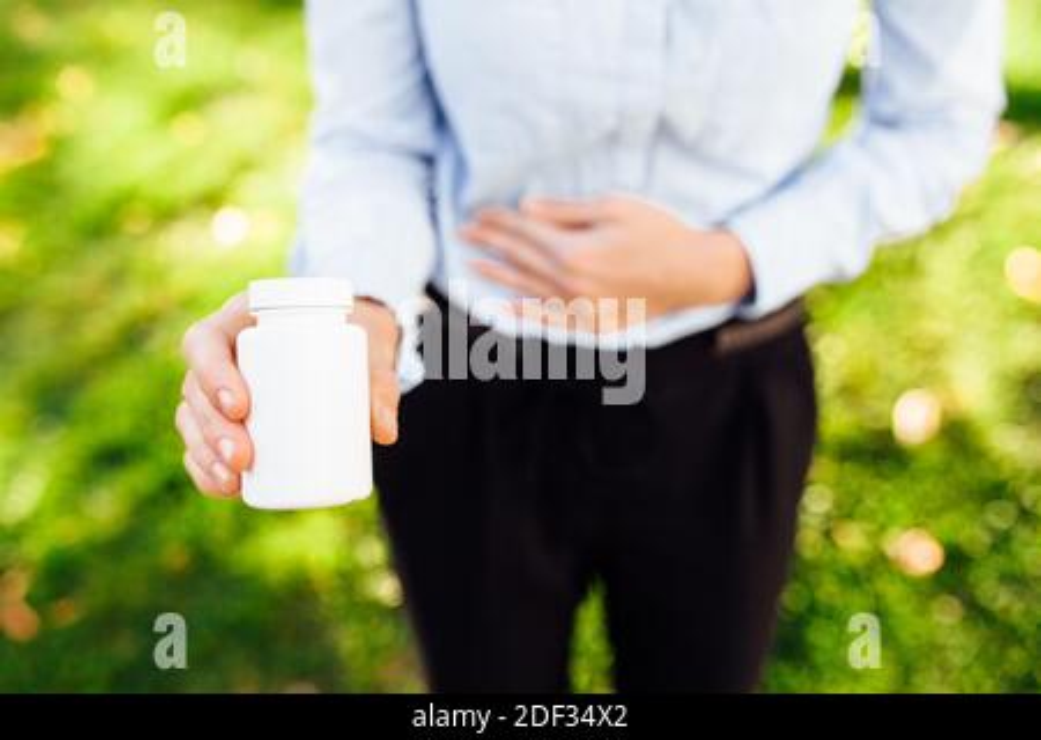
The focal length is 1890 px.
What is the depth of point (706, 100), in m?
1.007
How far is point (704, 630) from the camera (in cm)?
115.2
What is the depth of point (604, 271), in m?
1.044
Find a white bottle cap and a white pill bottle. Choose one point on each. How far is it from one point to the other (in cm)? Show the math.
White bottle cap: pixel (301, 292), depth ≈ 82.2 cm
White pill bottle: pixel (306, 396), depth ≈ 83.0 cm
Difference in the image plane ≈ 4.5 cm
Depth difference = 83.0 - 82.2 = 0.8 cm
Total distance = √(difference in the image plane² + depth difference²) = √(4.5² + 0.8²) = 4.6 cm
